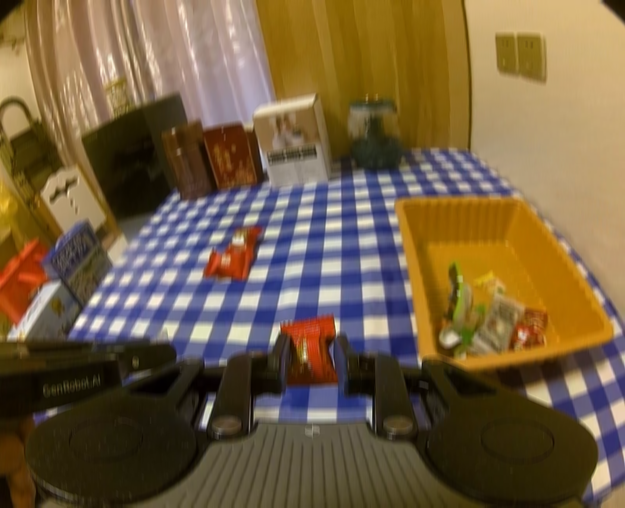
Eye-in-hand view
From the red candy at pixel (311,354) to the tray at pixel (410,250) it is 21.5 cm.
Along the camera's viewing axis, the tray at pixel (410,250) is 30.8 cm out.
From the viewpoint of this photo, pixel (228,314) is 37.6 cm away.
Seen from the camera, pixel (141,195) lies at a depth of 88.7 cm.
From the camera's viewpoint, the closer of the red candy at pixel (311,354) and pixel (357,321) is the red candy at pixel (311,354).
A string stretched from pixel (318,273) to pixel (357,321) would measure 10.4 cm.
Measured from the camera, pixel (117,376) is 11.6 cm away.
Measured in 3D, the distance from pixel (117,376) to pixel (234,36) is 161.7 cm.
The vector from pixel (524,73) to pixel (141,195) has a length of 114.1 cm.
